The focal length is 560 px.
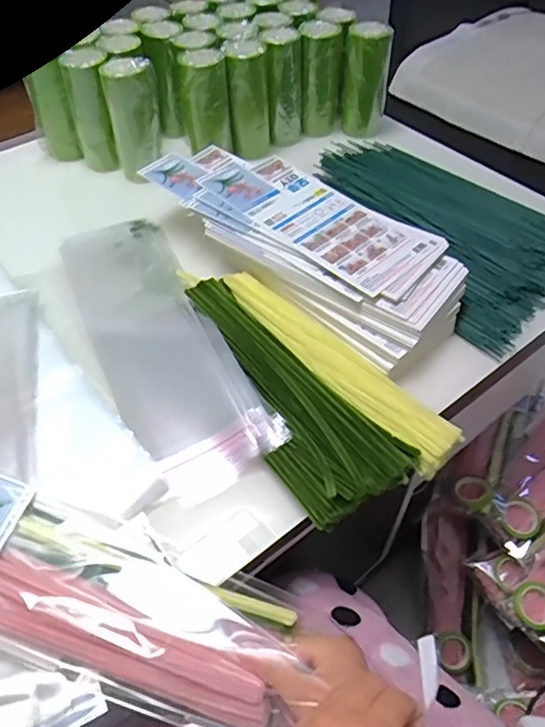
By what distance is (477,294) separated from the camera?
63.8 centimetres

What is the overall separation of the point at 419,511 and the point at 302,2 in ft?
2.796

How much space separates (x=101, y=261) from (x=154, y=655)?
476 mm

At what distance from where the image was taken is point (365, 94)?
0.855 m

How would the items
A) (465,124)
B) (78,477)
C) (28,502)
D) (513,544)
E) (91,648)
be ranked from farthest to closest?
(465,124) > (513,544) > (78,477) > (28,502) > (91,648)

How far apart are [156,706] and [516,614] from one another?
0.598 m

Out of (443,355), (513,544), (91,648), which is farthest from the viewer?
(513,544)

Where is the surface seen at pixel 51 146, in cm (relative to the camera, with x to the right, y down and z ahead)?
(-33.4, -32.8, 84.6)

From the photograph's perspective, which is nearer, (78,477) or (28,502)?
(28,502)

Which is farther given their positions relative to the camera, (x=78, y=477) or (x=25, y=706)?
(x=78, y=477)

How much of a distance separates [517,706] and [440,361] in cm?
56.7

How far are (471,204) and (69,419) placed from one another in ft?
1.957

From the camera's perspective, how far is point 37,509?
42.0 centimetres

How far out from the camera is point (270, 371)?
549 mm

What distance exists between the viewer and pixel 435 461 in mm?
495

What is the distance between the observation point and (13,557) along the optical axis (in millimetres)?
402

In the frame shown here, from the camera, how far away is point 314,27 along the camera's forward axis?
819 millimetres

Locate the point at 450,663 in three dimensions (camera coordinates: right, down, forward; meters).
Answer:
(0.273, 0.460, 0.857)

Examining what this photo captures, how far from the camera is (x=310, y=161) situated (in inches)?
32.16

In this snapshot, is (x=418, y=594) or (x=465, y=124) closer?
(x=418, y=594)

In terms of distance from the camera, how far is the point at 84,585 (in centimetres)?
39.3

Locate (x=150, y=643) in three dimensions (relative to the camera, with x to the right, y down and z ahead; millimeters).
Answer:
(-82, 189, 376)

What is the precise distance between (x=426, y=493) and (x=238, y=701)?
64.2 cm
